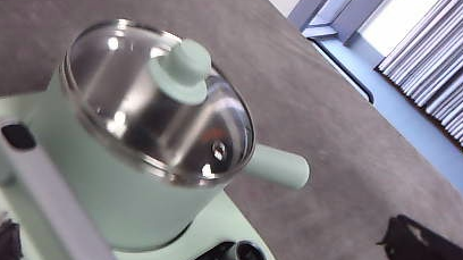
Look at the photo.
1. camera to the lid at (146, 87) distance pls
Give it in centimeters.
It's 35.9 cm away.
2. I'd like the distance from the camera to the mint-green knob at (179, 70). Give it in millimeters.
About 360 mm from the camera.
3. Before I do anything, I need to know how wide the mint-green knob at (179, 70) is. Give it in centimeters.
Roughly 4.2 cm.
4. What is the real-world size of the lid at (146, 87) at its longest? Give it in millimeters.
I'd guess 153 mm.
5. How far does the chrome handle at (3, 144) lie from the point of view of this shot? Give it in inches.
Looks like 11.8 in.
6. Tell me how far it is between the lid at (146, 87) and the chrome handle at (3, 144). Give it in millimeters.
Estimated: 103 mm.
